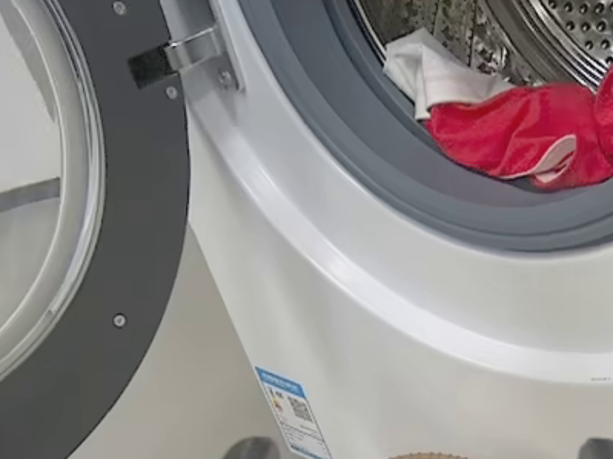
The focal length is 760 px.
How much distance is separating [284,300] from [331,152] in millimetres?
144

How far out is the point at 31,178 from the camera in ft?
1.67

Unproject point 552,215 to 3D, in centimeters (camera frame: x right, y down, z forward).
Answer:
(13.3, -0.8, 40.6)

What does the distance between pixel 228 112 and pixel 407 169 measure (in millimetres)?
152

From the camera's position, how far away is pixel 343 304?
0.56 m

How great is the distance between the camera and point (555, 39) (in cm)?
76.9

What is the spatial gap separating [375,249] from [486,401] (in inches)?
5.11

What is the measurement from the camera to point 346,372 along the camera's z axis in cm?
60.4

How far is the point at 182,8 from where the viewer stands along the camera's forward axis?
534 millimetres

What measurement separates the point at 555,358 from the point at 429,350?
0.10 metres

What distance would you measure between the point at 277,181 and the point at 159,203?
8.7 cm

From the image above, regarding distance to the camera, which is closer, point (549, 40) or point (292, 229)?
point (292, 229)

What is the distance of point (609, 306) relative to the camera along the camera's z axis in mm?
405

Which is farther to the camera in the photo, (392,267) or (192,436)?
(192,436)

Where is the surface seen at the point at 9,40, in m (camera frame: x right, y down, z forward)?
(-0.170, -0.105, 0.492)

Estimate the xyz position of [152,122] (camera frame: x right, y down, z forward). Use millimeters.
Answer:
(-98, -66, 534)

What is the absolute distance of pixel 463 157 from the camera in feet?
1.64

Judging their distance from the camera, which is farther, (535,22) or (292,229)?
(535,22)

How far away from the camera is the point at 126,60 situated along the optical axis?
52.1 cm

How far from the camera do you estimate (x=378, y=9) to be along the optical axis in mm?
568

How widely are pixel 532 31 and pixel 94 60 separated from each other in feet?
1.47
